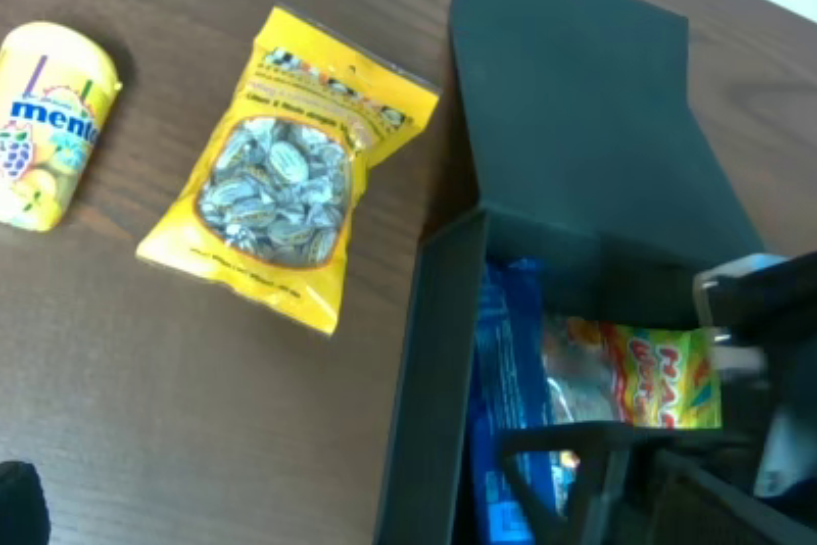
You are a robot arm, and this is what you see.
Hey, is the small yellow can at (27, 133) off to the right of your fingertips?
Nope.
From the small yellow can at (27, 133) to the yellow snack packet at (327, 111): what is the 3D move in camera-relative left/right, up/down and forward/back?
Right: 13.5 centimetres, up: 2.4 centimetres, forward: 6.4 centimetres.
